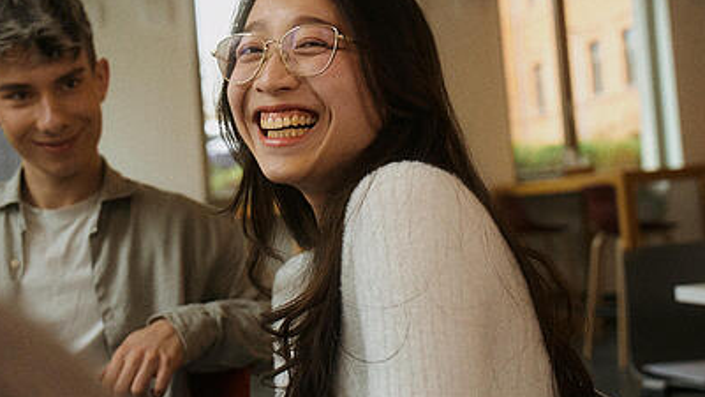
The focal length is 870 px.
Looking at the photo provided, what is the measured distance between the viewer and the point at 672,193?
25.7 feet

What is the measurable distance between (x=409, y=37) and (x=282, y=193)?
0.37 m

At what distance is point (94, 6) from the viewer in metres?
6.93

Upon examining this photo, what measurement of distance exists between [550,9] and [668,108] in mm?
1424

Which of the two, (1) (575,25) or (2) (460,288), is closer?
(2) (460,288)

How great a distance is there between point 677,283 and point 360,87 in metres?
2.08

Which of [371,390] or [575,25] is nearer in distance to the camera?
[371,390]

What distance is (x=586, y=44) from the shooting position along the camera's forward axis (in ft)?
26.4

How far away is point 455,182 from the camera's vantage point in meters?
0.90

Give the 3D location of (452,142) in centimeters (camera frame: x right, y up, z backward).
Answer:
(13, 7, -112)

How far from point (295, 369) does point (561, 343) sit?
314 mm

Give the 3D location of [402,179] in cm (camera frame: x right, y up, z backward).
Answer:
(5, 2, -88)

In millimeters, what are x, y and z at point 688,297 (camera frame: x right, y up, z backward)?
(836, -245, -2230)

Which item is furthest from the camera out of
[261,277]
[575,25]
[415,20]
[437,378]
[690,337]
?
[575,25]

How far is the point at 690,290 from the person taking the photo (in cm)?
223

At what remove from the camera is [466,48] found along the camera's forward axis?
7.61m

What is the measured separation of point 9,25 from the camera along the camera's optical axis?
1.48 meters

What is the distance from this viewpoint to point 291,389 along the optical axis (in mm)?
993

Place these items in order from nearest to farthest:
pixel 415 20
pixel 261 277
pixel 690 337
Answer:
1. pixel 415 20
2. pixel 261 277
3. pixel 690 337

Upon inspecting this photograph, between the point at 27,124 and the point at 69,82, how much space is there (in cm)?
11

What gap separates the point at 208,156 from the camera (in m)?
7.45

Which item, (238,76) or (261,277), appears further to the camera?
(261,277)

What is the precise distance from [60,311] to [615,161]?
739 centimetres
